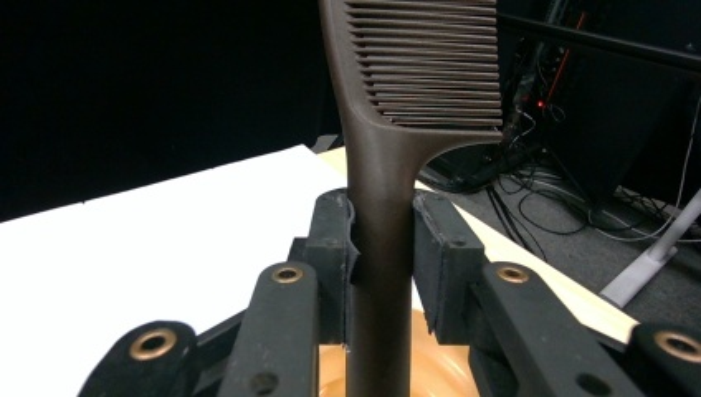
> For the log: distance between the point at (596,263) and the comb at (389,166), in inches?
I'd say 60.6 in.
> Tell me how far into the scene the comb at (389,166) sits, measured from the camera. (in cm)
The comb at (389,166) sits about 9.2 cm away.
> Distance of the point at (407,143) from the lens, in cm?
9.2 cm.
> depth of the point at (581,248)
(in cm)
Approximately 137.9 cm.
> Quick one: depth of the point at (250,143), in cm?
Roughly 58.1 cm from the viewpoint.
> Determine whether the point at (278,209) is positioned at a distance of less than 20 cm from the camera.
No
